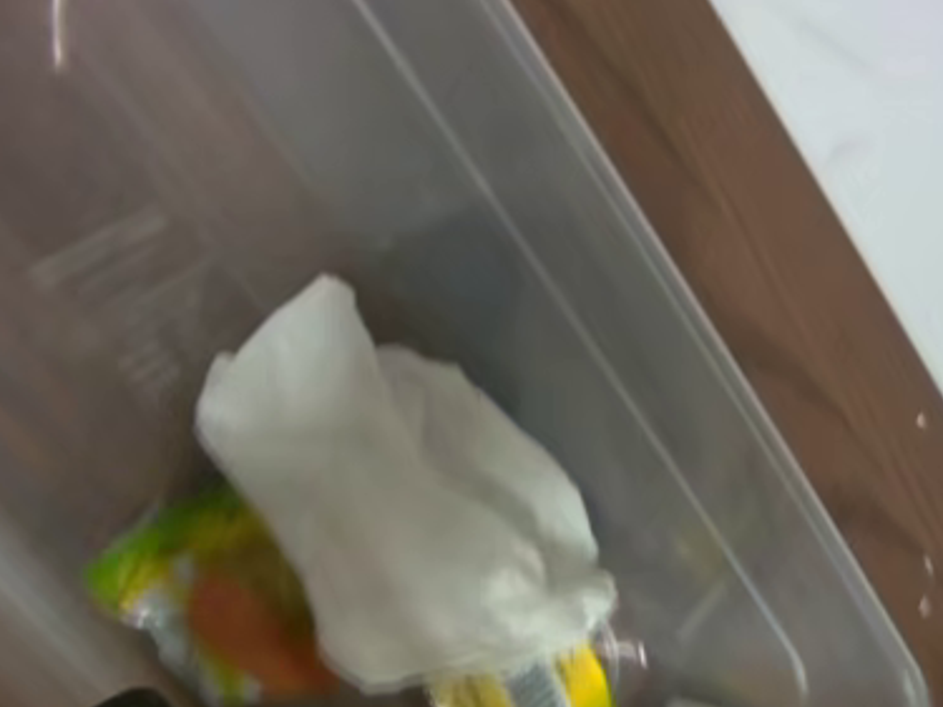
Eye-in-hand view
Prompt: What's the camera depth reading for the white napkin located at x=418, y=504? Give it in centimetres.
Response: By my estimate, the white napkin located at x=418, y=504 is 20.1 centimeters from the camera.

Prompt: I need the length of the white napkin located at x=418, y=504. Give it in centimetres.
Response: Measured along its longest side, the white napkin located at x=418, y=504 is about 10.9 centimeters.

